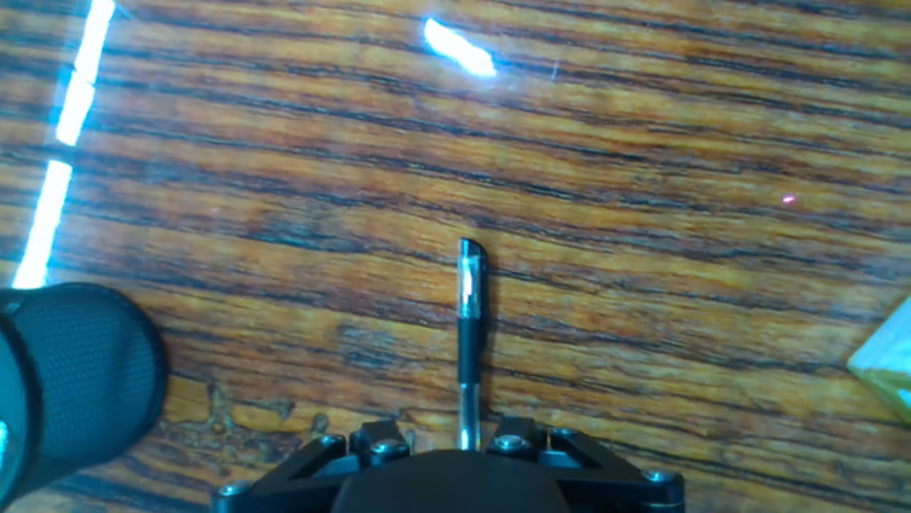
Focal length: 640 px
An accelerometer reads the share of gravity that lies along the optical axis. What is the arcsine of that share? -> 87 degrees
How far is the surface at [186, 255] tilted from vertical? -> 90 degrees
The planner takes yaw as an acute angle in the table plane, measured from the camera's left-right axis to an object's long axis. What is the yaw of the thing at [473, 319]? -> 90 degrees
